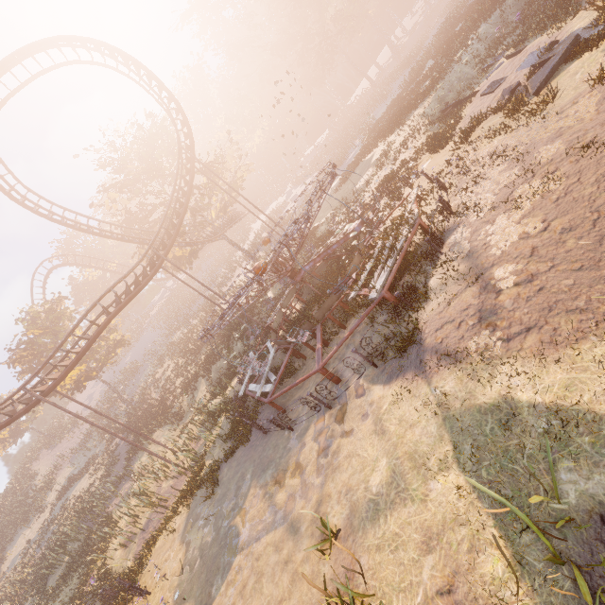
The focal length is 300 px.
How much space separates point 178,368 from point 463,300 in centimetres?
3476

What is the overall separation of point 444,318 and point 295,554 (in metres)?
6.49

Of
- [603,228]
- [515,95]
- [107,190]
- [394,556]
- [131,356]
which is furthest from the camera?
[131,356]

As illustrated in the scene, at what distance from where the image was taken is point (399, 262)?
31.9 feet

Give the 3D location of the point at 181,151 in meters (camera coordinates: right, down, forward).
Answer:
(-9.54, -11.84, 23.75)

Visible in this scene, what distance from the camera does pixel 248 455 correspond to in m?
12.2

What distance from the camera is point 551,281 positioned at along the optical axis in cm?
568

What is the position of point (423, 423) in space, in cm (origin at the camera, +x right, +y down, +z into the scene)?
(243, 243, 604)

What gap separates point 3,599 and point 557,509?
43260mm

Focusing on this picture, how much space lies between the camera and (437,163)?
1421cm

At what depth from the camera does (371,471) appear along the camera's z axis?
6.50m

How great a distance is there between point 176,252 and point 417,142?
2426 centimetres

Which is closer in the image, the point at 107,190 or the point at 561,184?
the point at 561,184

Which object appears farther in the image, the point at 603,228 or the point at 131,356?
the point at 131,356

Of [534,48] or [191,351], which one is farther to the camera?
[191,351]

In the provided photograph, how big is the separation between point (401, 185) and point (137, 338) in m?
64.5

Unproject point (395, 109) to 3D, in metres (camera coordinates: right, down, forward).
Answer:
(9.44, -19.59, 30.66)

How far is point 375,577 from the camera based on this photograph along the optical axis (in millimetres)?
5055

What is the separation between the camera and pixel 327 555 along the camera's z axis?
19.3ft

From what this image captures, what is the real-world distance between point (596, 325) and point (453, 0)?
66.9 meters

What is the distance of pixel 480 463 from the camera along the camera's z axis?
4770 millimetres

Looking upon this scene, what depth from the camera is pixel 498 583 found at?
3783mm

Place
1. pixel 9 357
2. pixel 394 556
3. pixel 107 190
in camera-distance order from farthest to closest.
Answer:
1. pixel 9 357
2. pixel 107 190
3. pixel 394 556
